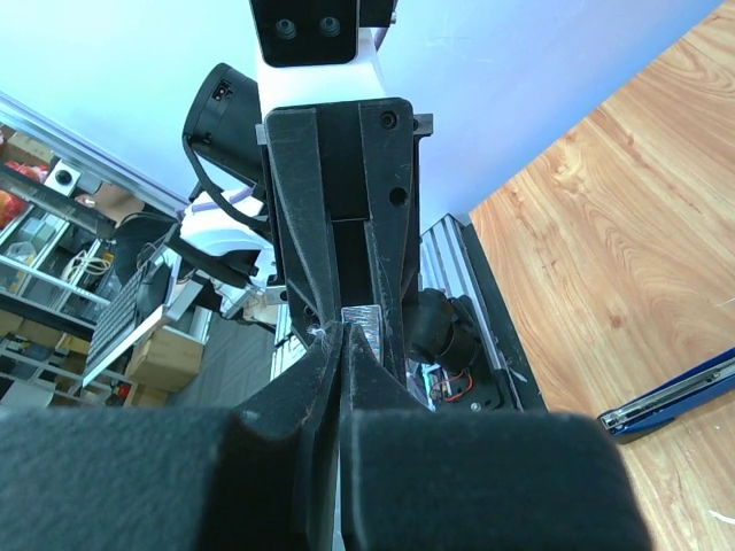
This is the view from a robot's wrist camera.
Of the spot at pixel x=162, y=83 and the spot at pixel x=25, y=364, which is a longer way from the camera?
the spot at pixel x=25, y=364
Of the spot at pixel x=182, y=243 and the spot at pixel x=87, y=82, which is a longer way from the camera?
the spot at pixel x=87, y=82
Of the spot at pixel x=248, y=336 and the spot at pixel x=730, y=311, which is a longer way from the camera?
the spot at pixel x=248, y=336
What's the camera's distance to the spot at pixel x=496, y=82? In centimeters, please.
69.5 centimeters
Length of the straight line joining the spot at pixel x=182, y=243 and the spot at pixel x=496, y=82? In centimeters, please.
52.7 centimeters
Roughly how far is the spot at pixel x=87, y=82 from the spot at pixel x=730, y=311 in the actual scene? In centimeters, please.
84.5 centimeters
